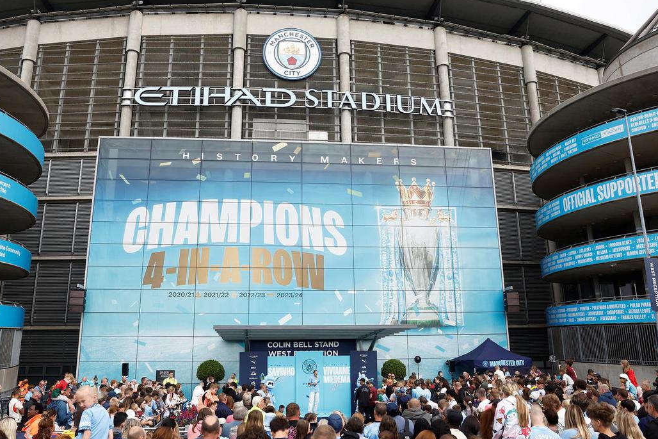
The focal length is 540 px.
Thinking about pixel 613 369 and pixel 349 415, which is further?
pixel 613 369

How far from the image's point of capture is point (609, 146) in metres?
29.7

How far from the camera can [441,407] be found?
11.1m

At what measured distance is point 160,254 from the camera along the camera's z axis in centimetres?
2935

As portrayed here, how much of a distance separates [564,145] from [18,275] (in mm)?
32481

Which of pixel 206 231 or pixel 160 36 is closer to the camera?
pixel 206 231

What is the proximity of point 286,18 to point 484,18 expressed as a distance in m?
15.9

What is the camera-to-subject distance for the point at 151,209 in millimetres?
29996

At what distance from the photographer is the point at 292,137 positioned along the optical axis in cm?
3659

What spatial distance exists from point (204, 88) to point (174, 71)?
120 inches

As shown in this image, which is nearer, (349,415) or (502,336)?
(349,415)

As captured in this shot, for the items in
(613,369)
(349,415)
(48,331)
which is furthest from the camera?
(48,331)

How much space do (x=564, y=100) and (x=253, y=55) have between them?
2497 cm

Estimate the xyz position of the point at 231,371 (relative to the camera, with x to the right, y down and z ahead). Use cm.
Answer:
(-509, 790, 2837)

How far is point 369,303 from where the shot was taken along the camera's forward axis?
3021cm

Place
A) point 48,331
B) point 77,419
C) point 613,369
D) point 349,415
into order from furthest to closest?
point 48,331 > point 613,369 > point 349,415 > point 77,419

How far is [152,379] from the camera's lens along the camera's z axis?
90.0 ft

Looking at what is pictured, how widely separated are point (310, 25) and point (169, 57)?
34.1 feet

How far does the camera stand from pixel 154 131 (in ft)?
121

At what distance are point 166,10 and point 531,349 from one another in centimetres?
3502

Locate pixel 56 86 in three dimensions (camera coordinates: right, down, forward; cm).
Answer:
(-1915, -930, 3752)

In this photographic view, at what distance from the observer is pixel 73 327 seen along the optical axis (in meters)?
33.4

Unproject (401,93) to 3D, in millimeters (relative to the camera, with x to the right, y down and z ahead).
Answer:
(5270, -9158, 39065)
